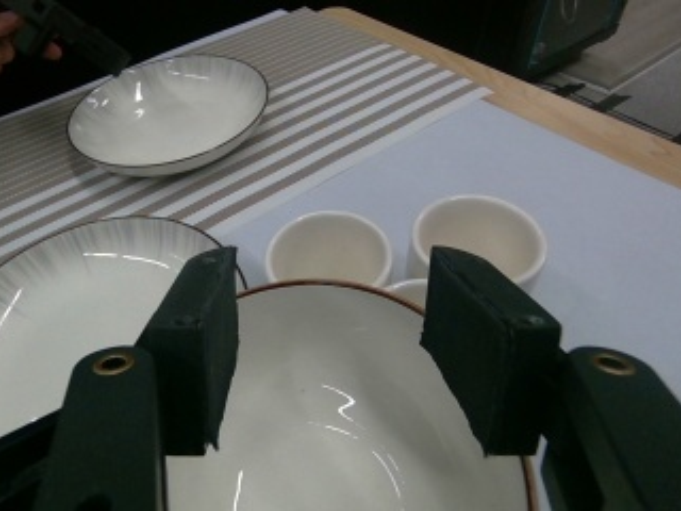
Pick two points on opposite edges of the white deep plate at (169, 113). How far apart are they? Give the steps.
True size: about 17.7 cm
Edges: (68, 138), (266, 95)
Size in the image = sqrt((266 - 68)^2 + (138 - 95)^2) = 203 px
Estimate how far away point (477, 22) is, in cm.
141.2
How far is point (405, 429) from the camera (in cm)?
15.8
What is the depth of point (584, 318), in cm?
26.7
